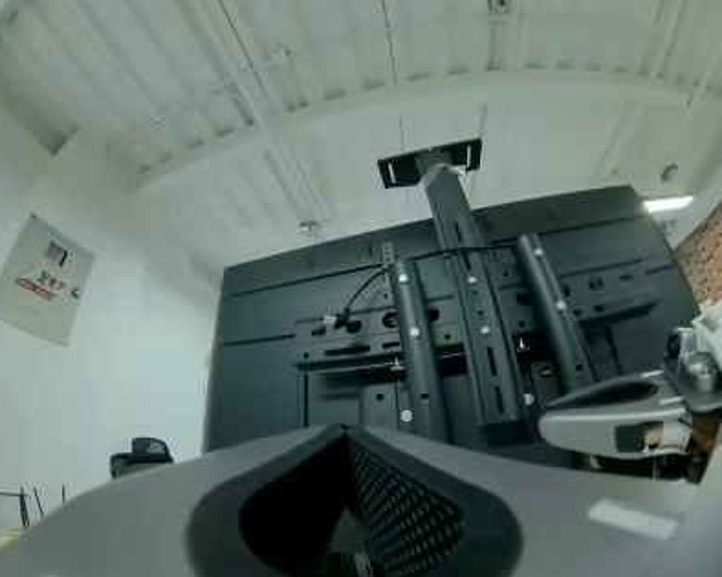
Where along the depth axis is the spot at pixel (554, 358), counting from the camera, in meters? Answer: 0.342 m
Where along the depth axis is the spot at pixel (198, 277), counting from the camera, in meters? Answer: 2.441 m
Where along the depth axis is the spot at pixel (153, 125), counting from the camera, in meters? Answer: 1.329 m
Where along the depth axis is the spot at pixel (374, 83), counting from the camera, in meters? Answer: 1.377 m
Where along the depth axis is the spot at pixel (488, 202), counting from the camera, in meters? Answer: 2.357 m
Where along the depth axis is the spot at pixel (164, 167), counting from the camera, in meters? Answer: 1.563 m
